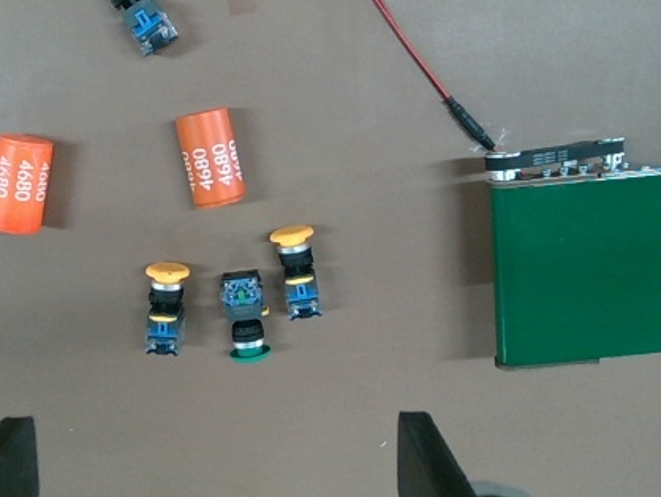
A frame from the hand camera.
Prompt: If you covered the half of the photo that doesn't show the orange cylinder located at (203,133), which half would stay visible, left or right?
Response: left

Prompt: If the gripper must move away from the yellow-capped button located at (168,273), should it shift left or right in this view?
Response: right

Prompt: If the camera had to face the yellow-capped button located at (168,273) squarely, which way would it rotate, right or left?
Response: left

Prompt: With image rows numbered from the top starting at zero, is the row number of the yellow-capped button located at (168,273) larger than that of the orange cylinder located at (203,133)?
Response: yes

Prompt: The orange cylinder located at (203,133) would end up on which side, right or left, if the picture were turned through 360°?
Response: left

